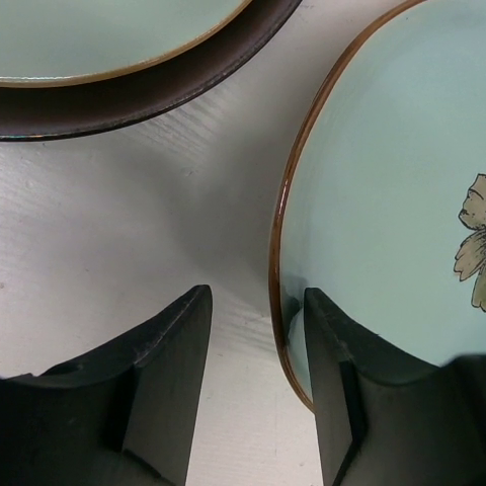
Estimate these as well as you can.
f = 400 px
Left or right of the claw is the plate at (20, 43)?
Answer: Left for the plate at (20, 43).
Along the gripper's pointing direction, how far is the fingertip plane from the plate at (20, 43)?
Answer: It's 1.2 inches.
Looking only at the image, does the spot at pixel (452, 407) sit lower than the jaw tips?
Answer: Yes.
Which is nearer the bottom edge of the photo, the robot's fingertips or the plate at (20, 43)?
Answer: The robot's fingertips are nearer the bottom of the photo than the plate at (20, 43).
